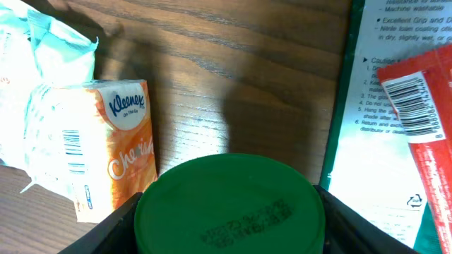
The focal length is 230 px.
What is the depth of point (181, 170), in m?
0.091
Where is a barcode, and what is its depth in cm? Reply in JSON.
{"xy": [407, 89], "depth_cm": 10.4}
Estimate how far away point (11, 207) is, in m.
0.210
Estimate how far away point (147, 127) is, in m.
0.143
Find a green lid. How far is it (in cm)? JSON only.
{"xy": [233, 204], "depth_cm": 7.7}
